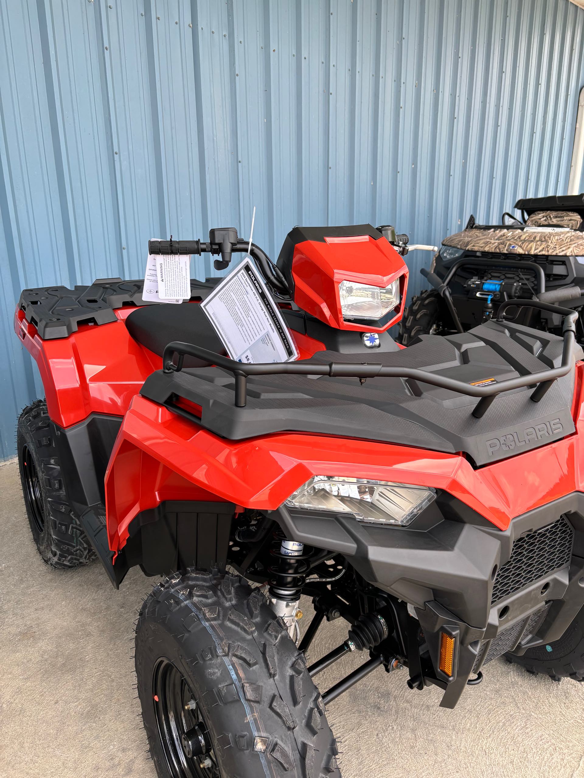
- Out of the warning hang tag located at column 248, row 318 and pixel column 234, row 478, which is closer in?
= pixel column 234, row 478
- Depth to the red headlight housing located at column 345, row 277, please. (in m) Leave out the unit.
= 1.50
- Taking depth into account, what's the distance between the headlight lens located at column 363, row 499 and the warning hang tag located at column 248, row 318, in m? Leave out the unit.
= 0.41
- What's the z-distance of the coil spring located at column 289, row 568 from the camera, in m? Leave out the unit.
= 1.42
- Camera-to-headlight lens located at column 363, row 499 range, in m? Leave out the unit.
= 1.24
